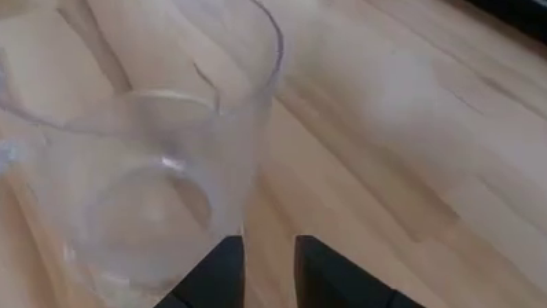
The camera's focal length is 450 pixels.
Operator: depth of the spot at 437,110
1: 239 mm
2: 362 mm
Robot: 1
Operator: How far is the spot at 234,256 from the spot at 250,193?
1: 94 mm
2: 198 mm
Robot: 1
Operator: If you measured from the camera, would the spot at 90,227 or the spot at 494,212 be closer?
1: the spot at 494,212
2: the spot at 90,227
Robot: 2
Operator: For my depth test, please say which of the spot at 234,256 and the spot at 466,80 is the farther object.
1: the spot at 234,256
2: the spot at 466,80
Robot: 2
Operator: Which is nearer to us in this shot, the spot at 264,46 or the spot at 250,193?
1: the spot at 264,46
2: the spot at 250,193
Robot: 2
